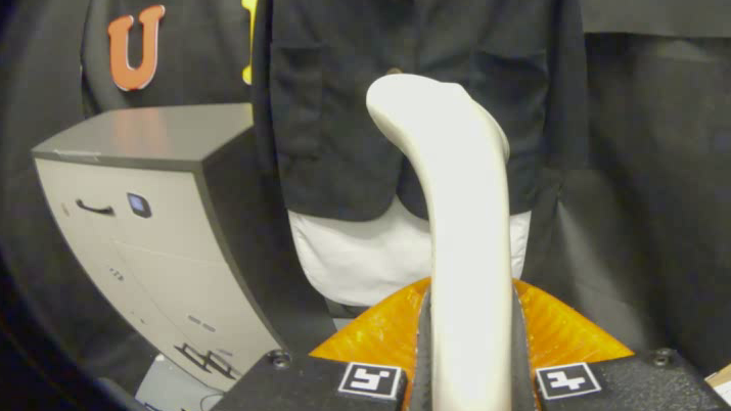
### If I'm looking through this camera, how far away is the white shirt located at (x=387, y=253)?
48.7 cm.

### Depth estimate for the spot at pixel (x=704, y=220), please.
33.6 cm.

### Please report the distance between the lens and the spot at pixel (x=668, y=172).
40.8 cm.

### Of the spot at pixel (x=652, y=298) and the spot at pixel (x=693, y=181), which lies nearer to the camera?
The spot at pixel (x=693, y=181).

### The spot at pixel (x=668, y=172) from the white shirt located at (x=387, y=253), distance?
52.8 cm.

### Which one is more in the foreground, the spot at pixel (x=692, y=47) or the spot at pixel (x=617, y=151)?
The spot at pixel (x=692, y=47).

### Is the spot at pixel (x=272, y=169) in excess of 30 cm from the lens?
Yes.

